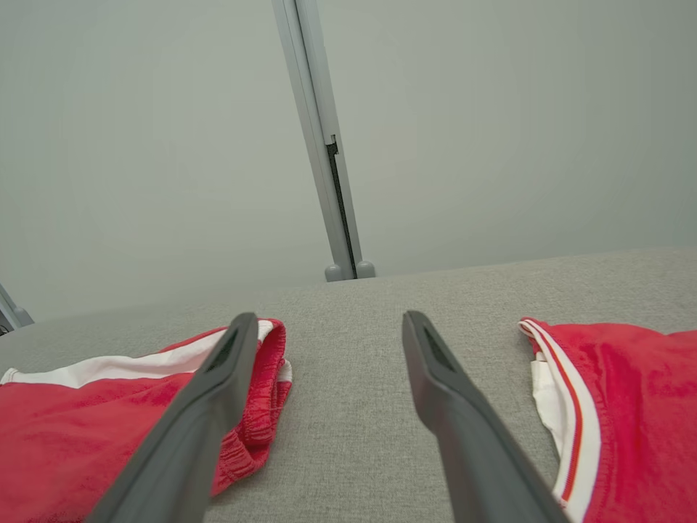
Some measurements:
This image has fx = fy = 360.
Query: What's the distance to the garment at (x=78, y=420) from the camera position (centimeters)?
Result: 24.8 cm.
Query: What's the distance to point (x=315, y=229) from the camera position (centimeters)?
Result: 74.0 cm.
Query: What's the distance to point (x=478, y=294) from the camera position (centimeters)?
Result: 35.6 cm.
Query: What's the distance to point (x=141, y=264) from the camera position (centimeters)?
Result: 82.4 cm.
Query: What's the distance to point (x=318, y=177) from the camera position (centimeters)?
Result: 69.2 cm.
Query: What's the distance to point (x=395, y=216) from the camera position (centimeters)?
Result: 71.1 cm.
Query: As seen in the photo, which lies farther from the camera: point (x=115, y=72) or point (x=195, y=319)?
Result: Point (x=115, y=72).
